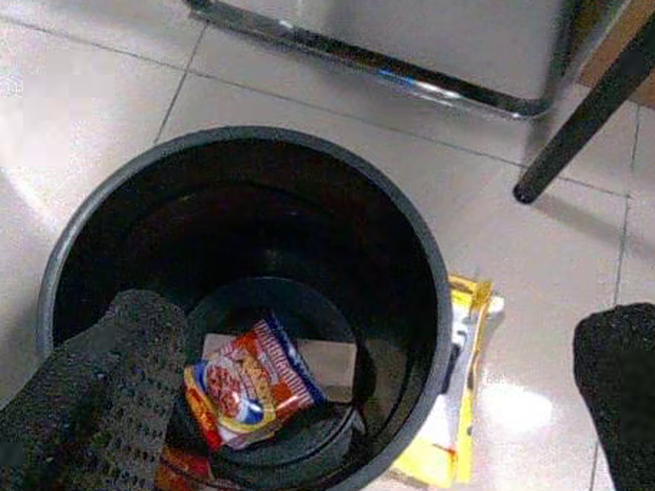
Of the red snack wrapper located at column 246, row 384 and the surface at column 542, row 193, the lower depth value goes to the red snack wrapper located at column 246, row 384.
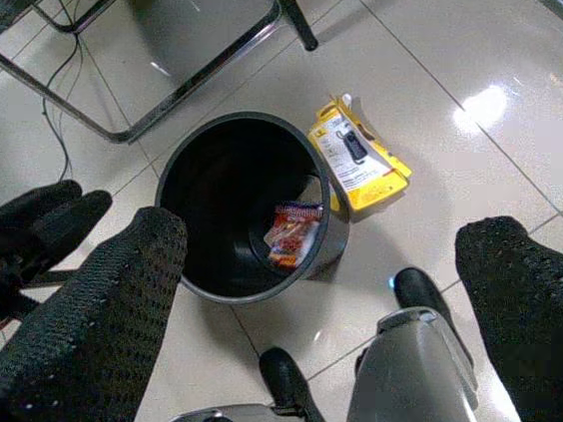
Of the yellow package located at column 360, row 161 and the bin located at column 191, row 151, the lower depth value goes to the bin.
